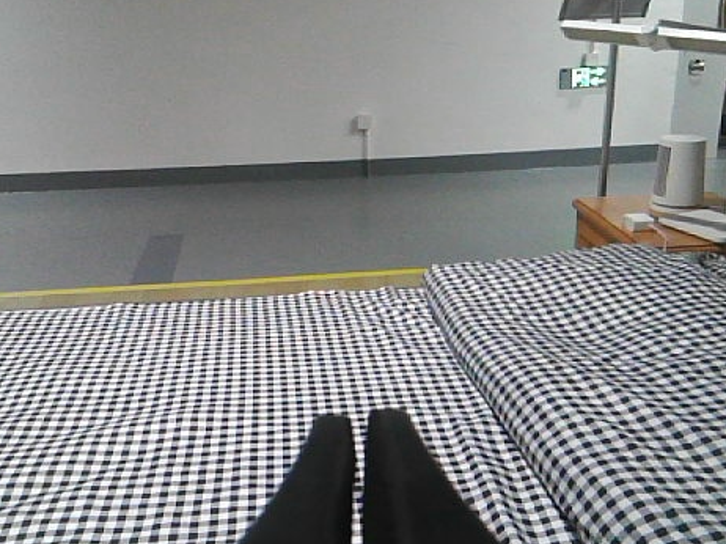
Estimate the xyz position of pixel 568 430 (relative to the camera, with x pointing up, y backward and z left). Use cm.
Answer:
(-18.3, -90.2, -23.7)

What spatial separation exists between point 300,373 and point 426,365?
0.644ft

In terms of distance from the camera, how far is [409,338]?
1.308m

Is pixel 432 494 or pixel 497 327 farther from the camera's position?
pixel 497 327

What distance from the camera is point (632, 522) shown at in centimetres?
74.0

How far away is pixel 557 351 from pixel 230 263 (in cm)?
234.3

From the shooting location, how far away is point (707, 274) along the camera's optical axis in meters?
1.327

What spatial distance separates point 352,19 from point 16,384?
143.67 inches

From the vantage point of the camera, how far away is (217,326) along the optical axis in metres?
1.389

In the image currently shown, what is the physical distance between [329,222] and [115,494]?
295.1 cm

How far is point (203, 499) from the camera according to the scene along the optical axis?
0.906 m

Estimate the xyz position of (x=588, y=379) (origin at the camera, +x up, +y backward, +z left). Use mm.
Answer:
(-139, -1003, -290)

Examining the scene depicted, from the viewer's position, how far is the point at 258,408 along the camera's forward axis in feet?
3.624

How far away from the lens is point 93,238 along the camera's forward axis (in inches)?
145.93

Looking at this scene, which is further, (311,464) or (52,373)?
(52,373)

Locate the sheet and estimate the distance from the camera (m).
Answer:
(159, 401), 1.128 m

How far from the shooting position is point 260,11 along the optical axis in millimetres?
4371
